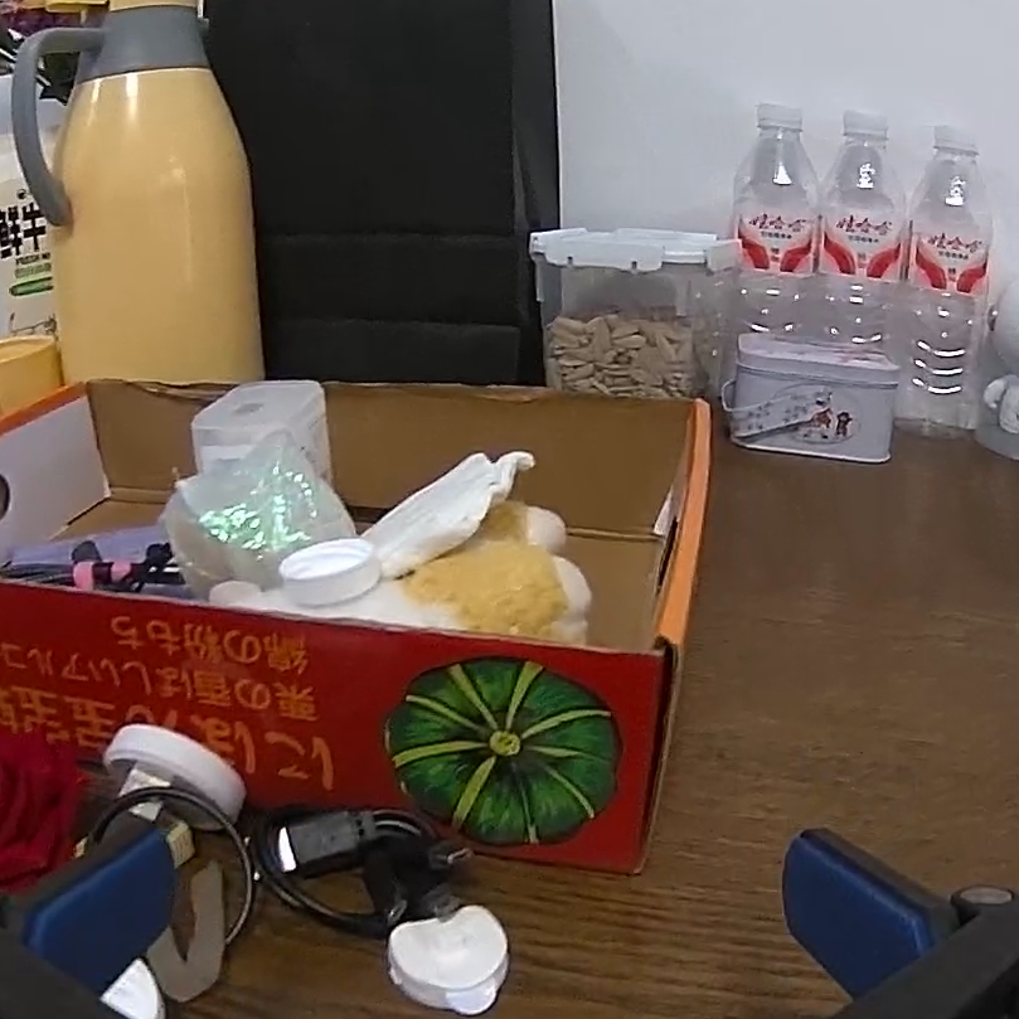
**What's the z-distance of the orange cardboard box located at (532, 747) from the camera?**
Looks like 23.0 cm.

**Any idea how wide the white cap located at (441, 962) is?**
Somewhere near 2.8 cm.

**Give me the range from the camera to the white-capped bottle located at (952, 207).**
About 55.5 cm.

